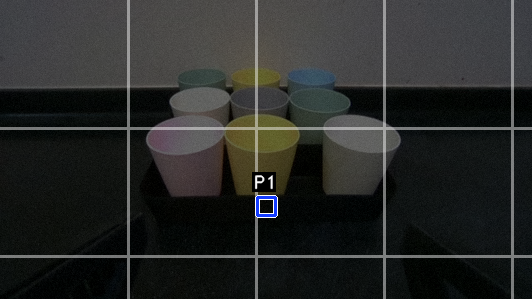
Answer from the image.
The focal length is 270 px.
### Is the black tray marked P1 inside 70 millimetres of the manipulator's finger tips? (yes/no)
no

